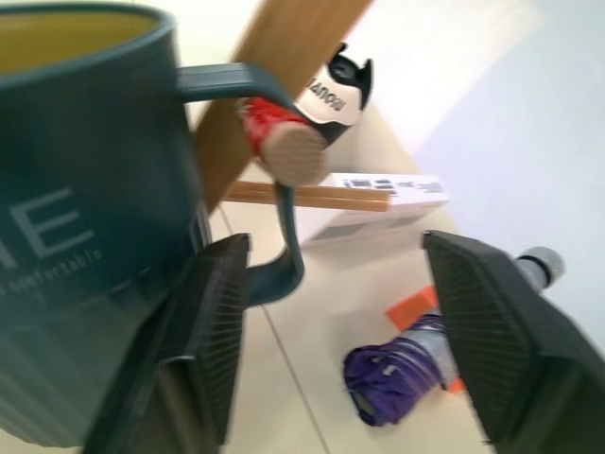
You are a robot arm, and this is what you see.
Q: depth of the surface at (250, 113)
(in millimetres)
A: around 83 mm
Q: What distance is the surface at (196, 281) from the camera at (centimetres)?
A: around 7 cm
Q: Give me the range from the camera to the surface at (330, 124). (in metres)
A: around 0.36 m
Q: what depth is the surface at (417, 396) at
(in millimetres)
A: around 264 mm
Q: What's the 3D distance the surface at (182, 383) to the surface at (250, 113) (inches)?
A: around 2 in
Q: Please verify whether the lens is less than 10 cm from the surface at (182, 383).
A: yes
